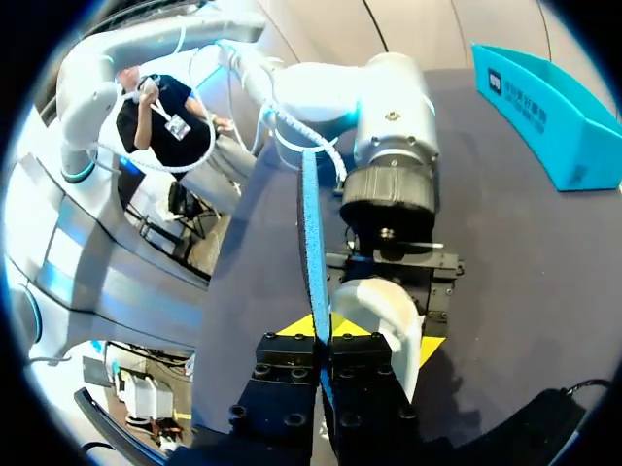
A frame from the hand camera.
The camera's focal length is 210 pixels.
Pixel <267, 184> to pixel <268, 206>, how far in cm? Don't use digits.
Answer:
seven centimetres
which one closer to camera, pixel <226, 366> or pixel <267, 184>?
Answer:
pixel <226, 366>
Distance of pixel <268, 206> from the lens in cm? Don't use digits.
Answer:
thirty-nine centimetres
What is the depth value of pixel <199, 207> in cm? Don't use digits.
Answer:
one hundred eighty-one centimetres
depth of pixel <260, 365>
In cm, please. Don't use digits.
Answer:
seven centimetres
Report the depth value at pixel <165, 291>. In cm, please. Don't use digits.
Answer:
forty-eight centimetres
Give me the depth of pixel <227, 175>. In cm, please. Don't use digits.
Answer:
one hundred eleven centimetres
